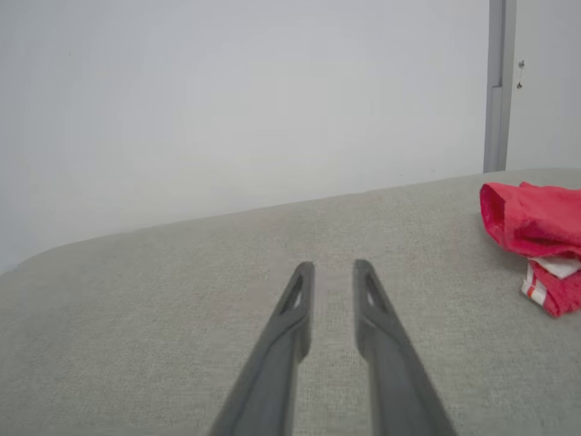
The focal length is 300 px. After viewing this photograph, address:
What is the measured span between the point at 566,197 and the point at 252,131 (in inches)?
19.91

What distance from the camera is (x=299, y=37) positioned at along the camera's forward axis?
0.512 metres

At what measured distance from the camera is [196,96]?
0.575m

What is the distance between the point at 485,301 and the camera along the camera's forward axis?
222 mm

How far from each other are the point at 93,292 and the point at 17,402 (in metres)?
0.143

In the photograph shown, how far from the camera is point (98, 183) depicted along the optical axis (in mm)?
680

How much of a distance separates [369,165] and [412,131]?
107 millimetres

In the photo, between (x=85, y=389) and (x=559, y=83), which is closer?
(x=85, y=389)

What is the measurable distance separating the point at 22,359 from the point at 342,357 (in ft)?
1.130

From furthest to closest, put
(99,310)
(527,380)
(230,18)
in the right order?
1. (230,18)
2. (99,310)
3. (527,380)

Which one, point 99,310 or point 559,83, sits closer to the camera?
point 99,310

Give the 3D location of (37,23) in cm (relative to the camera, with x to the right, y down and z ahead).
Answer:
(-43.1, -33.2, 53.3)

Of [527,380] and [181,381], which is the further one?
[181,381]

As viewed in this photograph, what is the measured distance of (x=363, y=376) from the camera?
204 mm

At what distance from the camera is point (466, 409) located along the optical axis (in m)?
0.169

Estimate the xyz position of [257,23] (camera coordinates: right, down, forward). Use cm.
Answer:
(-5.6, -32.9, 50.9)

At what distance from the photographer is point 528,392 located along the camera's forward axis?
0.537 feet

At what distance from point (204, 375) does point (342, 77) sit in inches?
19.97

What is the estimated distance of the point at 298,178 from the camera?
0.637 meters

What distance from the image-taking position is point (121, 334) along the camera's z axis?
1.040ft

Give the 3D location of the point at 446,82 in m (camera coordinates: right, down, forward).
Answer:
(0.290, -0.255, 0.523)

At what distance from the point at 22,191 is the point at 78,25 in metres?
0.399

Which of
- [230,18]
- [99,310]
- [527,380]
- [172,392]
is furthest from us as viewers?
[230,18]
